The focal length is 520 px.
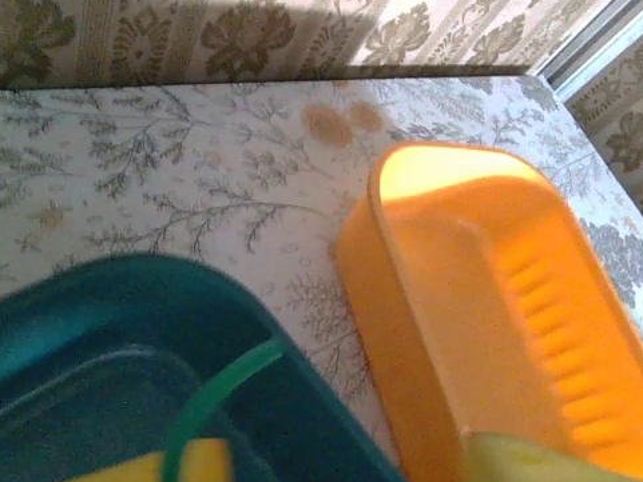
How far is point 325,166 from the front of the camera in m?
0.350

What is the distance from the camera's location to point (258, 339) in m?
0.198

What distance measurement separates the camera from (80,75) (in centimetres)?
30.6

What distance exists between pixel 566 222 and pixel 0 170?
32.2 cm

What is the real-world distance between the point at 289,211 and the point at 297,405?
0.466 ft

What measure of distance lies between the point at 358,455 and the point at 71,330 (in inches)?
4.61

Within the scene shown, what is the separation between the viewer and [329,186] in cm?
34.2

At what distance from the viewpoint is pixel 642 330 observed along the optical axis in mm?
427

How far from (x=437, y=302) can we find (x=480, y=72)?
1.056ft

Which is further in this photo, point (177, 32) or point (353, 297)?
point (177, 32)

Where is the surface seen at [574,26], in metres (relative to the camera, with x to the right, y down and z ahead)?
(0.269, -0.228, 0.556)

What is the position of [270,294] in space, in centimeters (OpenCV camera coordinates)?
(-2.7, 2.9, 28.0)

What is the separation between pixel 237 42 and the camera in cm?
34.4

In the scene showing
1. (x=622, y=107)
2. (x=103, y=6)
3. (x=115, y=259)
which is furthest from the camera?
(x=622, y=107)

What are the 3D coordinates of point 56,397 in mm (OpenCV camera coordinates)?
(-103, 61, 201)

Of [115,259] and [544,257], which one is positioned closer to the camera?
[115,259]

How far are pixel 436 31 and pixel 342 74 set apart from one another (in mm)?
89

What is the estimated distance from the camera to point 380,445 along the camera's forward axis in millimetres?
263

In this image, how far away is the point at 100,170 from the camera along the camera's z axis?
27.2 cm

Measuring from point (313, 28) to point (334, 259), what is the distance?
0.169 meters

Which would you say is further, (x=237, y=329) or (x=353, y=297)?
(x=353, y=297)

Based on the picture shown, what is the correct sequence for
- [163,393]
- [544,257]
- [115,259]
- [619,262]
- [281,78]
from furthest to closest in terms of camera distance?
[619,262]
[281,78]
[544,257]
[163,393]
[115,259]

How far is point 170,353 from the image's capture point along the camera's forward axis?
22.0 centimetres
